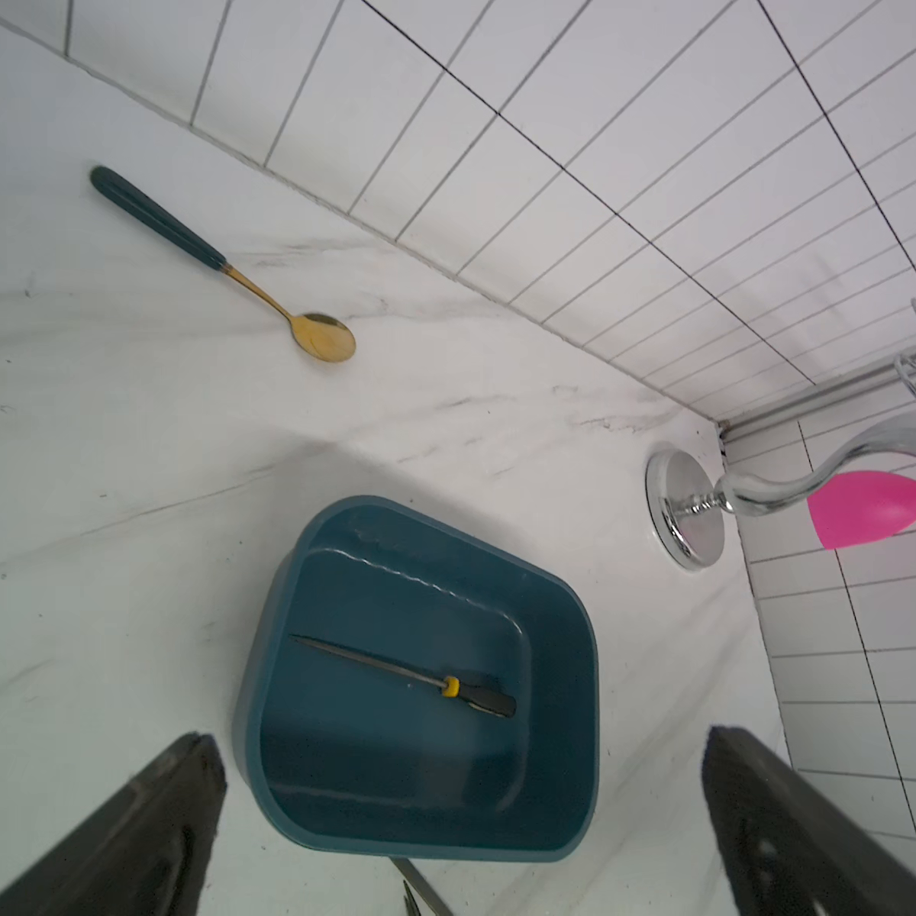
Operator: What's the camera depth reading for the box at (404, 678)? [mm]
Robot: 354
Operator: How far laterally do the gripper fingers have to travel to be aligned with the box at (404, 678)? [mm] Positive means right.
Robot: -28
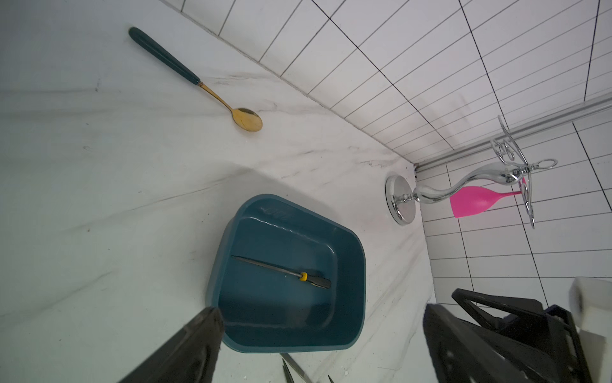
Operator: What's the camera depth reading for the box at (351, 266)? [mm]
Robot: 393
Operator: How far laterally do the gripper fingers have to travel to be aligned with the green handle at (198, 82)? [mm] Use signs: + is right.
Robot: -171
